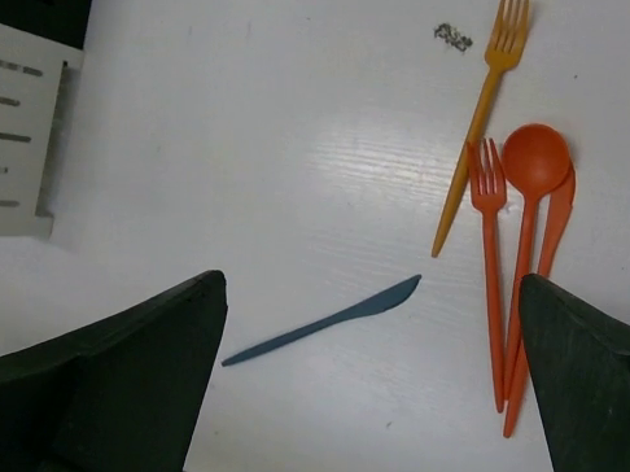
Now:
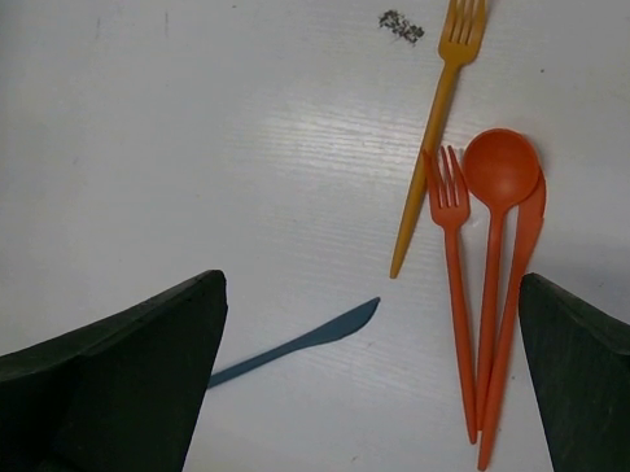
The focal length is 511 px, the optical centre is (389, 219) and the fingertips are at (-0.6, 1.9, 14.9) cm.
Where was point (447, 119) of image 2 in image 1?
[490, 117]
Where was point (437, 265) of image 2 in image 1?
[475, 246]
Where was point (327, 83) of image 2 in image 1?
[385, 85]
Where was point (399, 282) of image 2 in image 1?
[440, 260]
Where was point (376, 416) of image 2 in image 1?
[412, 384]
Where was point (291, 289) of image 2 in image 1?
[341, 265]
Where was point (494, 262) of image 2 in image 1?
[526, 245]
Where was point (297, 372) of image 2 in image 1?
[342, 341]
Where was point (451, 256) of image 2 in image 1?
[488, 238]
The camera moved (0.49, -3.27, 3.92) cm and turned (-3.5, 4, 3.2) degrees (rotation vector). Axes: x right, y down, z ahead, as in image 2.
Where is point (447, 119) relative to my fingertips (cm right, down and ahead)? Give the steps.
Same point in image 1: (490, 117)
Lens distortion: small
With the camera's turn undone = (490, 117) rotated by (3.5, -4, -3.2) degrees = (448, 81)
Shift in y = 81 − 119 = -38 px
Pixels from centre = 81 − 219 = -138 px
Depth = (focal length × move down − pixels from centre × move ahead) ÷ shift = (511 × (-3.27) − (-138) × 3.92) ÷ (-38) = (-1670.97 − (-540.96)) ÷ (-38) = -1130.01 ÷ (-38) = 29.7 cm
Right of the camera = (x − centre x) × depth ÷ focal length = (447 − 389) × 29.7 ÷ 511 = 3.4 cm
Down from the camera = (y − centre y) × depth ÷ focal length = (119 − 219) × 29.7 ÷ 511 = -5.8 cm
Offset = (right, down, depth) − fingertips = (3.4, -5.8, 29.7) − (-0.6, 1.9, 14.9) = (4.0, -7.7, 14.8) cm
If I closed now, would that point be between the fingertips? no
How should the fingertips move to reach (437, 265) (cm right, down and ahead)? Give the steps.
Same point in image 1: (475, 246)
Lens distortion: small
With the camera's turn undone = (475, 246) rotated by (3.5, -4, -3.2) degrees = (439, 211)
Shift in y = 211 − 265 = -54 px
Pixels from centre = 211 − 219 = -8 px
Depth = (focal length × move down − pixels from centre × move ahead) ÷ shift = (511 × (-3.27) − (-8) × 3.92) ÷ (-54) = (-1670.97 − (-31.36)) ÷ (-54) = -1639.61 ÷ (-54) = 30.4 cm
Right of the camera = (x − centre x) × depth ÷ focal length = (437 − 389) × 30.4 ÷ 511 = 2.9 cm
Down from the camera = (y − centre y) × depth ÷ focal length = (265 − 219) × 30.4 ÷ 511 = 2.7 cm
Offset = (right, down, depth) − fingertips = (2.9, 2.7, 30.4) − (-0.6, 1.9, 14.9) = (3.5, 0.8, 15.5) cm
If I closed now, would that point be between the fingertips? no
